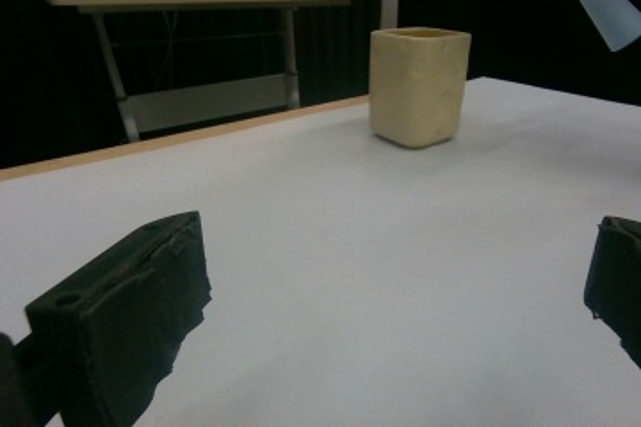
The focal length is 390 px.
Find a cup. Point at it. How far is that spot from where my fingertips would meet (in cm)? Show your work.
Where the fingertips would meet: at (392, 239), depth ≈ 11.4 cm
Cup: at (419, 56), depth ≈ 36.5 cm
Ahead = object depth − fingertip depth = 36.5 − 11.4 = 25.1 cm
Right of the fingertips ≈ 4.7 cm
Down from the fingertips ≈ -15.7 cm
Straight-line distance = √(ahead² + right² + down²) = √(25.1² + 4.7² + (-15.7)²) = 30.0 cm
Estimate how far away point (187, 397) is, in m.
0.166
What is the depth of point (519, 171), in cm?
37.1
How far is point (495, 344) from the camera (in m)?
0.192
